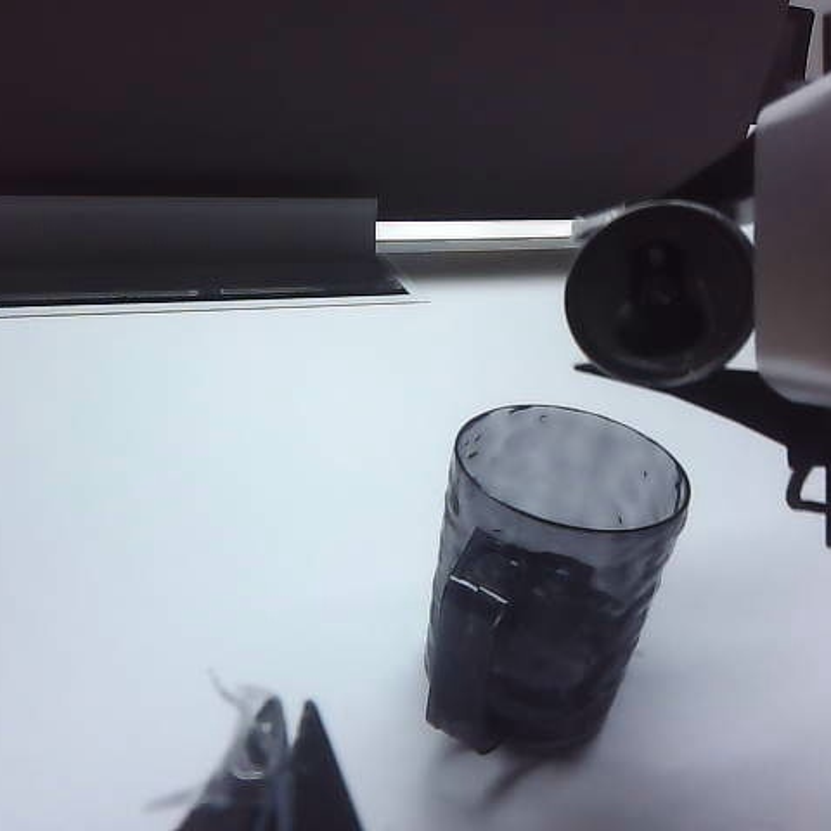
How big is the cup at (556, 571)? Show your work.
Physical span ≈ 11.9 cm
Opposite edges: (531, 748), (580, 411)
Apparent span = √((580 - 531)² + (748 - 411)²) = 341 px
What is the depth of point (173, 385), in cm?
48.3
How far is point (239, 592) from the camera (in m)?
0.329
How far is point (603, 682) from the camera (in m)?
0.265
